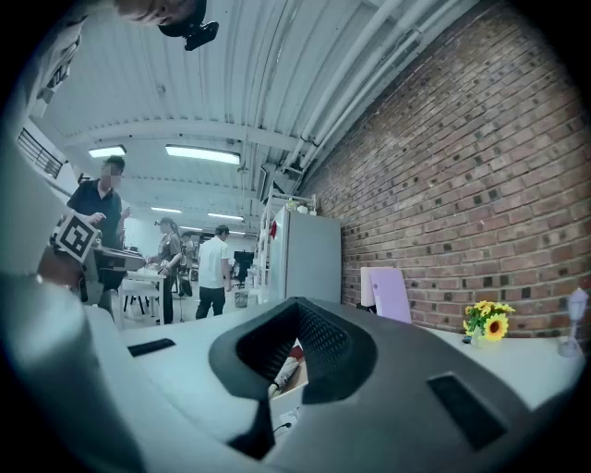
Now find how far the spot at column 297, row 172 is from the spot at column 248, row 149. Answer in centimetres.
103.6cm

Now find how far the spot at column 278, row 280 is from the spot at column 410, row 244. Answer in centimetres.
92.7cm

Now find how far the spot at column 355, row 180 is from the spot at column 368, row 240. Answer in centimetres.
60.8cm

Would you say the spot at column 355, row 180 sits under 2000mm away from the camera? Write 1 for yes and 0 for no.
1

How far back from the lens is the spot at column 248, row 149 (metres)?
2.294m

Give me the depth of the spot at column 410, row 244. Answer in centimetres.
69.7cm

